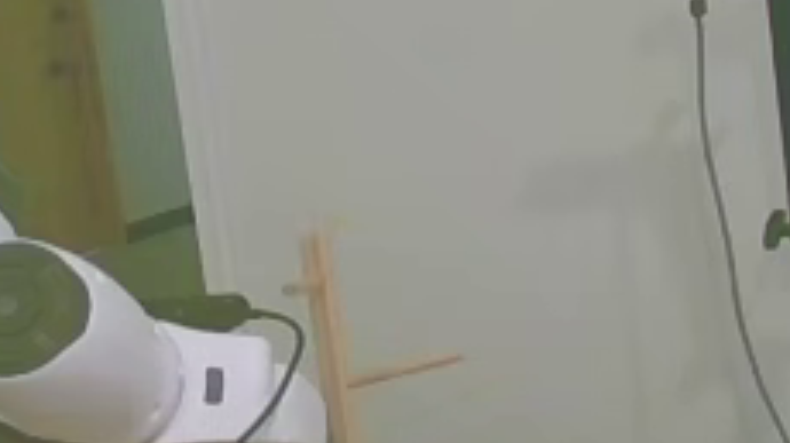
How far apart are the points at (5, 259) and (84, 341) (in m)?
0.056
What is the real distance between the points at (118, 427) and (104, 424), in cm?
2.1
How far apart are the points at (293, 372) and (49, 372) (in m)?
0.196
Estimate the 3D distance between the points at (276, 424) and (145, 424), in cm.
8.6
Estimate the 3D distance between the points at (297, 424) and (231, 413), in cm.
5.1
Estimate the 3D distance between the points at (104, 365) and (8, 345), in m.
0.050
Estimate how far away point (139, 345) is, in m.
0.682
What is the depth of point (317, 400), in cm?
82.2
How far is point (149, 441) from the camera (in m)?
0.740
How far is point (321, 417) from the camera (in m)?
0.824
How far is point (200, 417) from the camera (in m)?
0.752
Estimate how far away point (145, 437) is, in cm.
73.5
